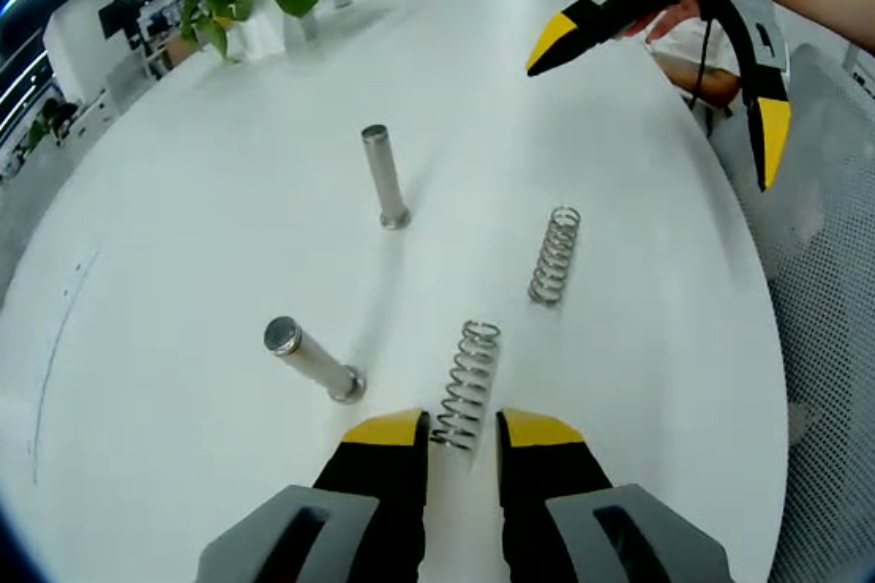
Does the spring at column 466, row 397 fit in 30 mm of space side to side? Yes
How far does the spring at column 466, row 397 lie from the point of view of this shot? Estimated at 129 mm.
